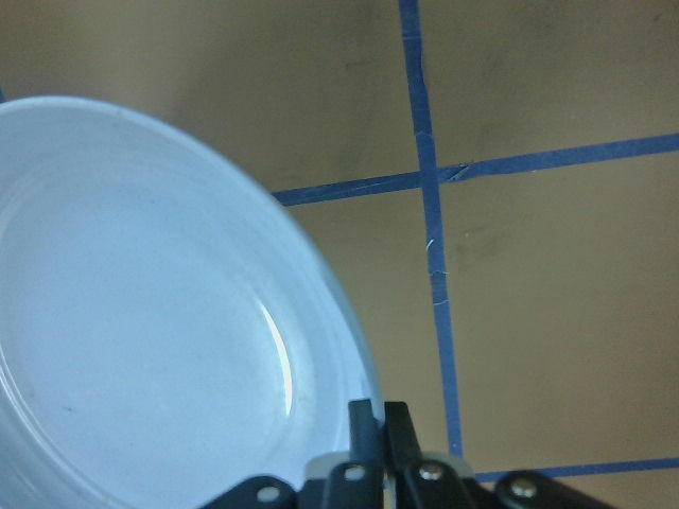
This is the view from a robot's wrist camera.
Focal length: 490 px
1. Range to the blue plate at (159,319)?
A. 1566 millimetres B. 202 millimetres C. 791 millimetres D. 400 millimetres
B. 202 millimetres
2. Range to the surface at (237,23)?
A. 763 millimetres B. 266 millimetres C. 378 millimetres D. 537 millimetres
B. 266 millimetres
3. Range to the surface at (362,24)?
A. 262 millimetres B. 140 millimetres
A. 262 millimetres
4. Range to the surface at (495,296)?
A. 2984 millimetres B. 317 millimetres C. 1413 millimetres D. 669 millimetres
B. 317 millimetres
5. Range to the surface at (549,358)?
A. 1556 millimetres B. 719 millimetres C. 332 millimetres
C. 332 millimetres
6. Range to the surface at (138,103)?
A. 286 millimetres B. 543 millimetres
A. 286 millimetres
